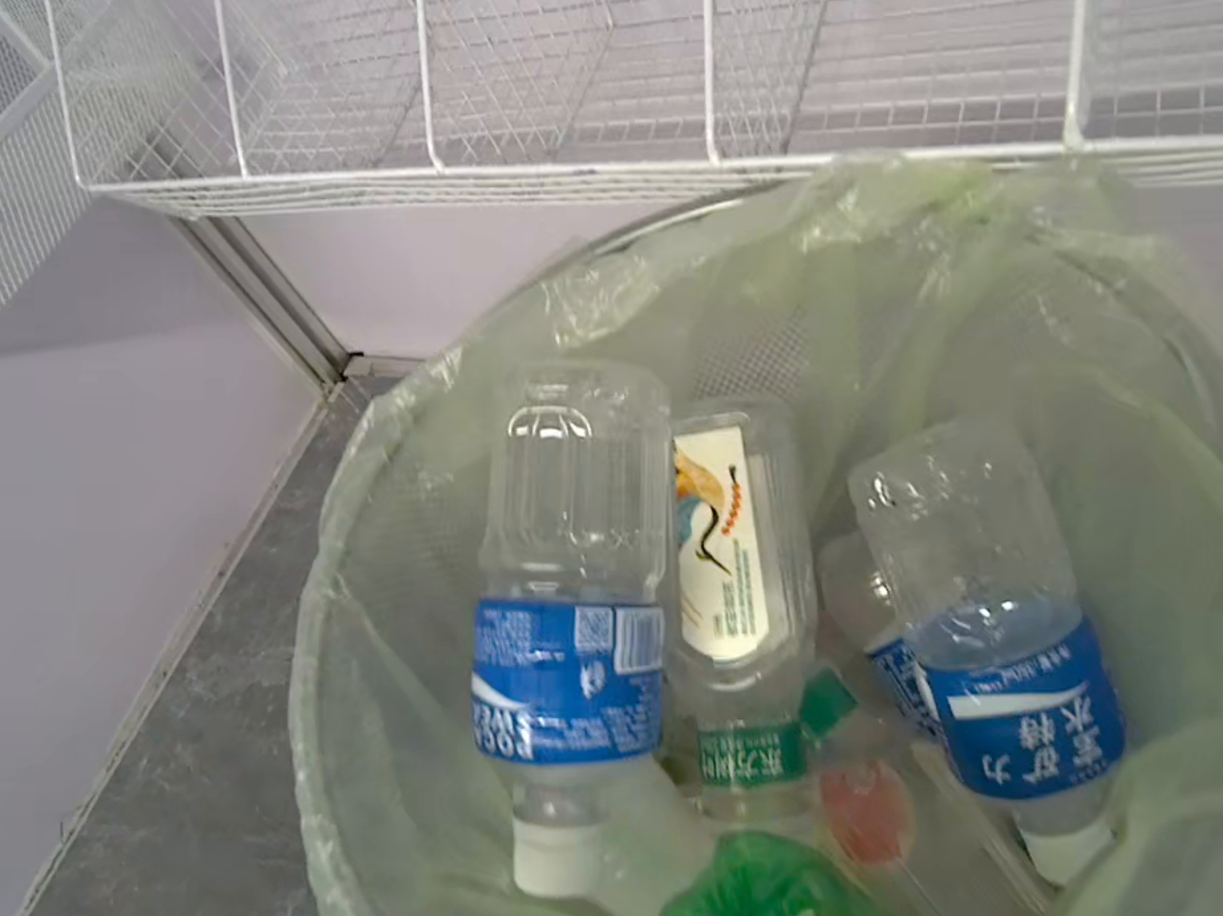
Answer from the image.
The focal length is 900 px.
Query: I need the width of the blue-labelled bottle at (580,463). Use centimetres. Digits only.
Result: 6.3
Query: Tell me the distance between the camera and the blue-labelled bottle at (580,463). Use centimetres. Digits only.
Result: 31.9
